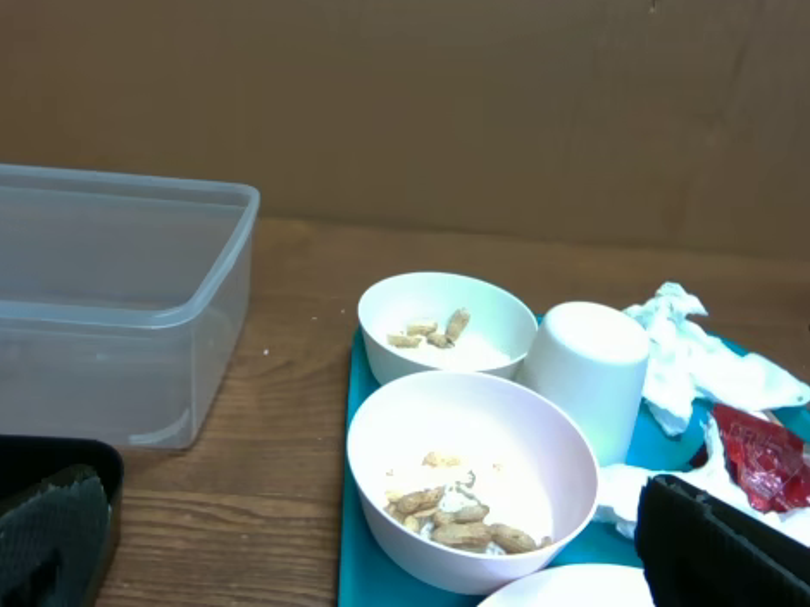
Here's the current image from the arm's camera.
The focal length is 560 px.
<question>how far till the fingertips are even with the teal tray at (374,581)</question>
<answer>9.9 centimeters</answer>
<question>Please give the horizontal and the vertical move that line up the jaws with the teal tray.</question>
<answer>0.1 centimeters right, 15.4 centimeters down</answer>
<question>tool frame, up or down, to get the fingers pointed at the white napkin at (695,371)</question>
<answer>down</answer>
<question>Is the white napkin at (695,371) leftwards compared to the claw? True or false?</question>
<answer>false</answer>
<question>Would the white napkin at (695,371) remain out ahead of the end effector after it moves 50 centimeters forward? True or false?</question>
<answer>false</answer>
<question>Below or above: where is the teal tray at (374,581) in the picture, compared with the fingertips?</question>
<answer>below</answer>
